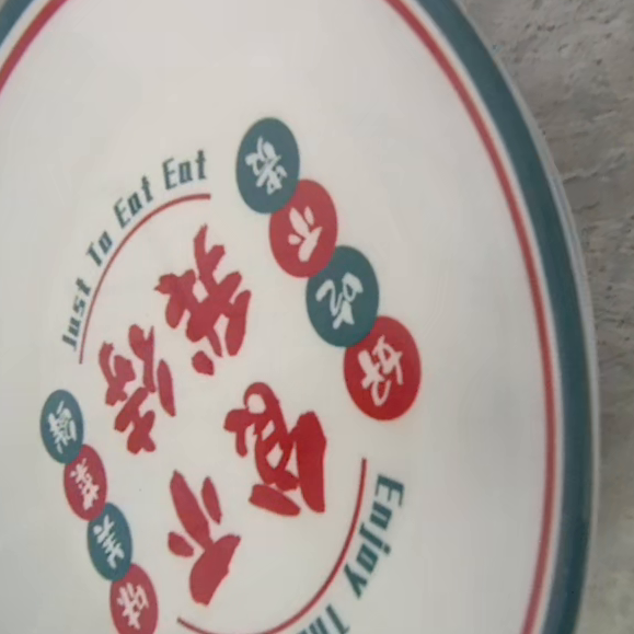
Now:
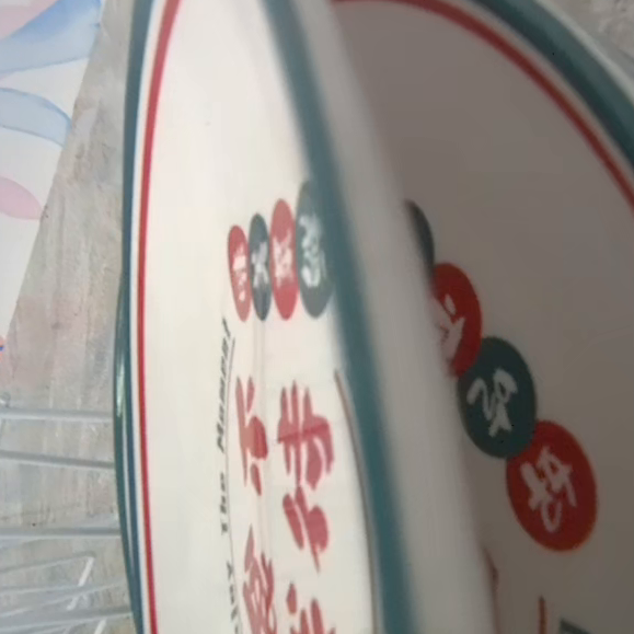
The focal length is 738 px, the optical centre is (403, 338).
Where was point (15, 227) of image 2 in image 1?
out of view
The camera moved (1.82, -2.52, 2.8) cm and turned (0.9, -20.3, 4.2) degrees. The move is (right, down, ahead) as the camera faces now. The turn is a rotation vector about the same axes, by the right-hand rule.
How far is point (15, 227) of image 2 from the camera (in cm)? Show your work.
Same point in image 1: out of view, so can't triangulate
Depth ~ 49.8 cm
